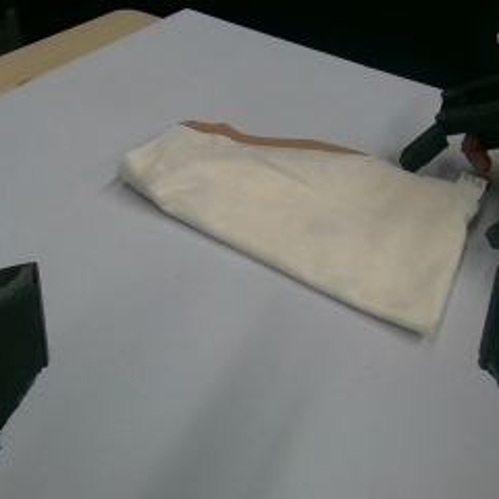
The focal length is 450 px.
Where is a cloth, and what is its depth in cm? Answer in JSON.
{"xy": [356, 223], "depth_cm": 31.9}
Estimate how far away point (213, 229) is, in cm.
29.8
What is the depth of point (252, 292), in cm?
27.5
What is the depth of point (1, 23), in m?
2.048
